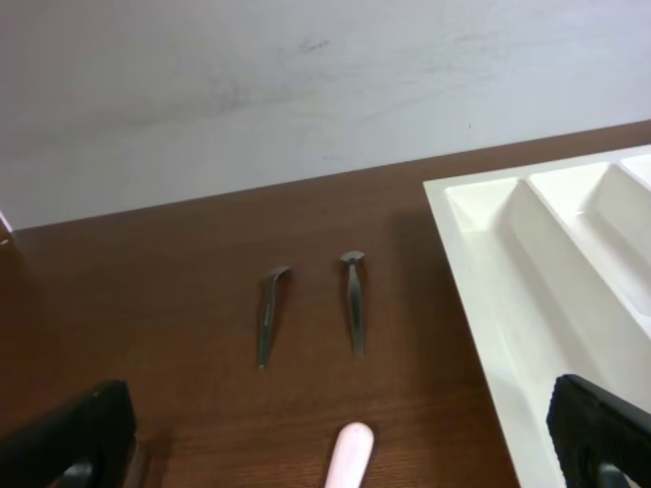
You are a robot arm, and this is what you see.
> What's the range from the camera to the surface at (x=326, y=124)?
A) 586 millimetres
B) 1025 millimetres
A) 586 millimetres
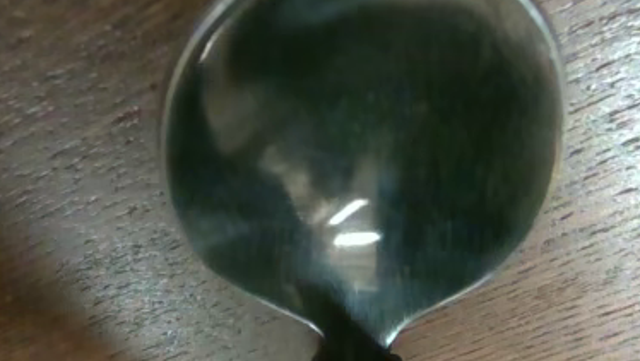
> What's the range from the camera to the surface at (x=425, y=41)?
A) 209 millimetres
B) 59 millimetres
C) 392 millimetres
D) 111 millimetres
B) 59 millimetres
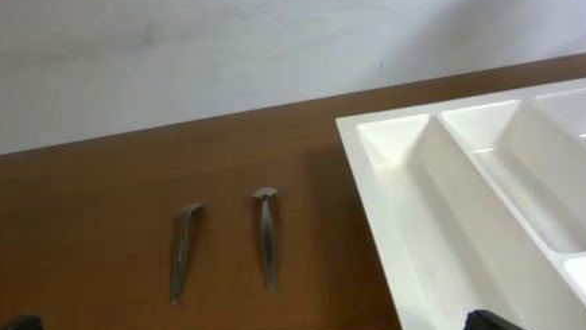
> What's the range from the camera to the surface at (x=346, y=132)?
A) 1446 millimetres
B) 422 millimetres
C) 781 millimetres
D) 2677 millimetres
B) 422 millimetres
